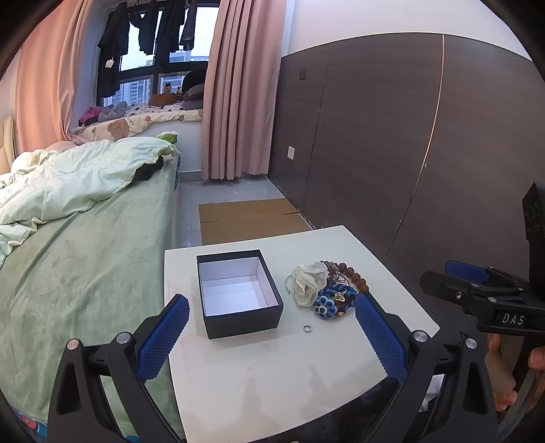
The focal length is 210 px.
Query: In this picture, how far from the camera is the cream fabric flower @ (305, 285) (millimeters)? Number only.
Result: 344
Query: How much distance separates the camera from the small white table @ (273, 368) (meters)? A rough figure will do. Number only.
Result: 0.24
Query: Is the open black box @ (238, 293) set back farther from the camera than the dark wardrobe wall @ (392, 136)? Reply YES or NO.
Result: NO.
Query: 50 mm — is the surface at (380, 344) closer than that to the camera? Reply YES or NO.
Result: NO.
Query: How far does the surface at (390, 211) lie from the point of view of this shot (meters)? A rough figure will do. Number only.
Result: 0.77
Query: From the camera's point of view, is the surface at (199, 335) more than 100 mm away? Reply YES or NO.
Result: YES.
